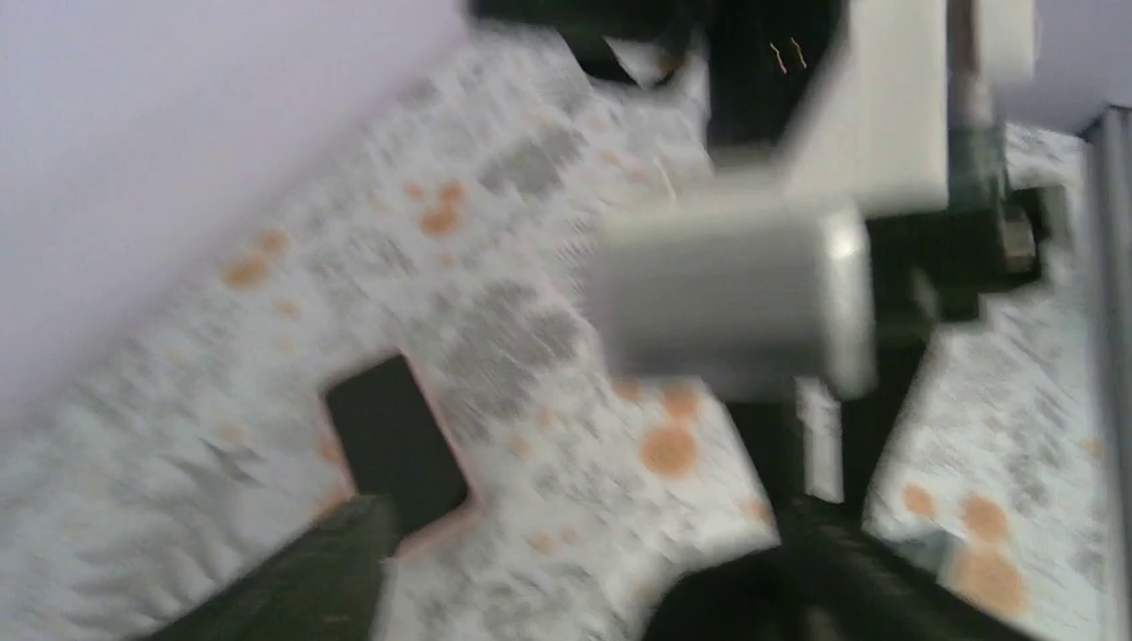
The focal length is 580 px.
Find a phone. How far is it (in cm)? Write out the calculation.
Pixel: (402, 460)
Endpoints: (353, 475), (446, 431)
Apparent span = sqrt((446 - 353)^2 + (475 - 431)^2) = 103 px
Actual span: about 6.8 cm
Distance = focal length * actual span / apparent span = 580 * 6.8 / 103 = 38.3 cm
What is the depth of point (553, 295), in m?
0.491
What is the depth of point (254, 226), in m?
0.560
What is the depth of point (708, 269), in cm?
8.2
